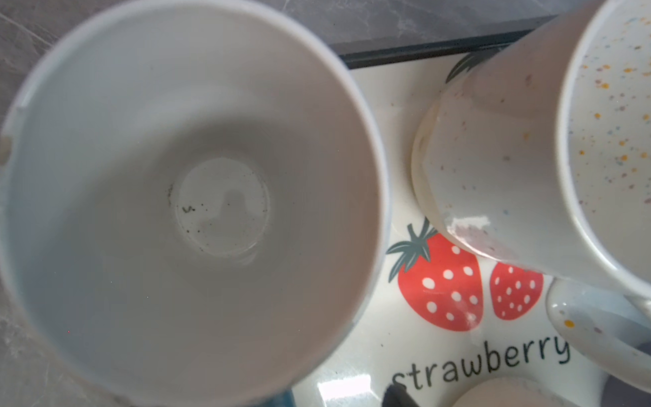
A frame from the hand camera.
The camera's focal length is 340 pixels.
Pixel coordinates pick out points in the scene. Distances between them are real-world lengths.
Question: What's the distance between the spot at pixel (277, 25) and the spot at pixel (337, 4)?
Answer: About 13.6 cm

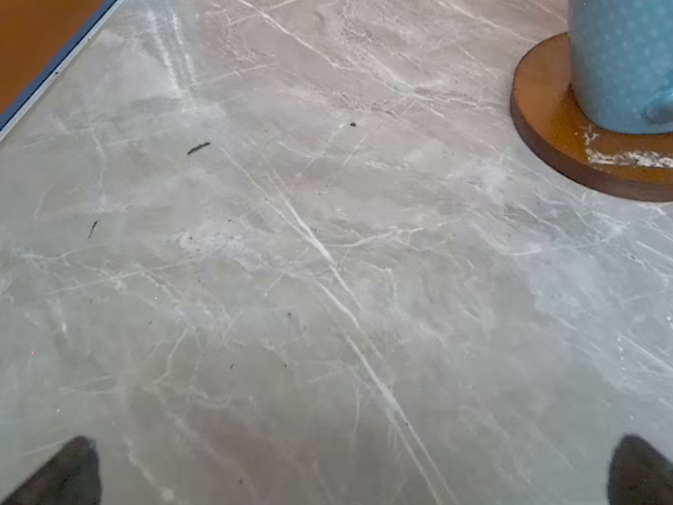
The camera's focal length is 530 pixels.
Question: What's the distance between the spot at pixel (672, 200) and the spot at pixel (631, 480)?
Answer: About 16.1 cm

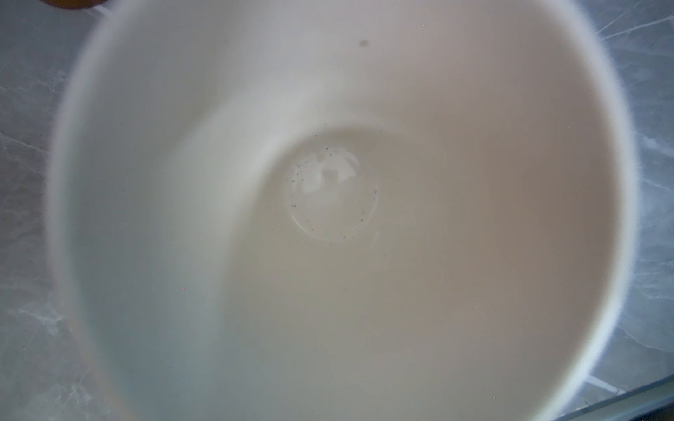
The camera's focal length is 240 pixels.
Question: What's the distance between the spot at pixel (64, 405) and the spot at pixel (357, 353)?
Answer: About 30.5 cm

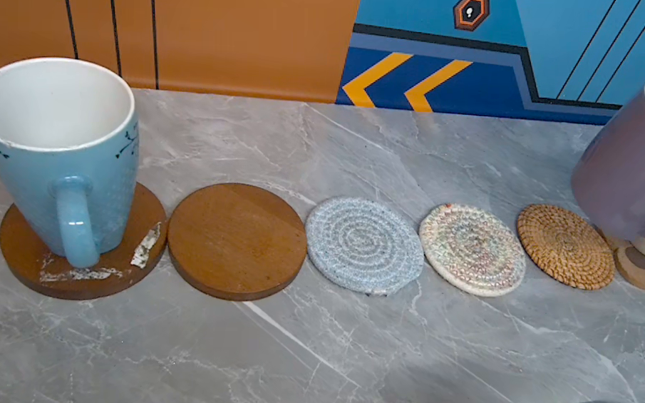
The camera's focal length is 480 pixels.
Question: What's the distance between the spot at pixel (75, 40) and the spot at pixel (346, 302)?
Answer: About 35.8 cm

